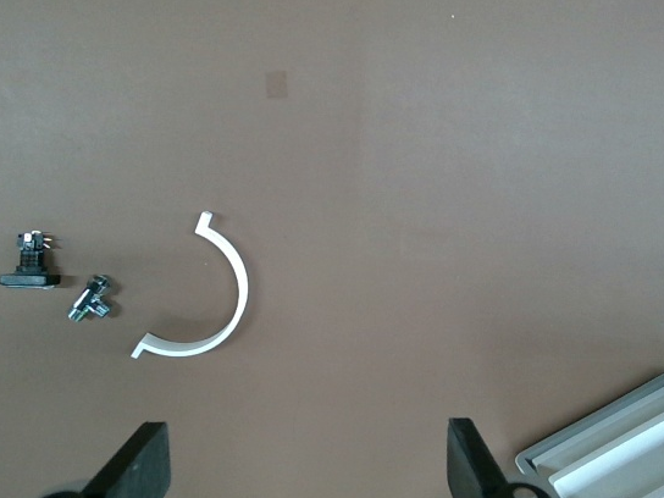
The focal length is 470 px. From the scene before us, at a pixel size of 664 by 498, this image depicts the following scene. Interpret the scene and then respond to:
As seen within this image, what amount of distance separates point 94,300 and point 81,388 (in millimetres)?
120

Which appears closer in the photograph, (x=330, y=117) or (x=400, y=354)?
(x=330, y=117)

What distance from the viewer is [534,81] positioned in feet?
1.801

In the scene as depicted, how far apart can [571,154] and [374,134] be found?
0.794 ft

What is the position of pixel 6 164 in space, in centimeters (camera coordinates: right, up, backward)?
(-36.9, 9.6, -53.9)

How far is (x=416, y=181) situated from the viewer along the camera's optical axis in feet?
1.846

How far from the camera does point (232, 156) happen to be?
0.549 metres

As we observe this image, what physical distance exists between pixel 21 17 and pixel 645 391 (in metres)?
0.868

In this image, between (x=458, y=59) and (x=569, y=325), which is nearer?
(x=458, y=59)

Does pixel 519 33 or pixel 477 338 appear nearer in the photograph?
pixel 519 33

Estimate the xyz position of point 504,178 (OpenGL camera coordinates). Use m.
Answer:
(0.209, 0.085, -0.566)

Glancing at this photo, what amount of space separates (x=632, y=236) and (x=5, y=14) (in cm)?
77.1

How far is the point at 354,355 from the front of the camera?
59.5 cm

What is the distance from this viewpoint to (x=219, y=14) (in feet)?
1.716

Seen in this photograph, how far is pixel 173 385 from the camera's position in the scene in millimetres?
590

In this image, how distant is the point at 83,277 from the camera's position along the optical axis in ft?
1.849

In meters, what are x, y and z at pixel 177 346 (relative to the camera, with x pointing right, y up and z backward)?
(-0.187, -0.118, -0.576)

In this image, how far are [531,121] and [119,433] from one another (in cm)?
63.7

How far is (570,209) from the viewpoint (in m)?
0.576

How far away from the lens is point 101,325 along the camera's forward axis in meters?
0.574

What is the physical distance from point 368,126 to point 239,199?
0.565ft
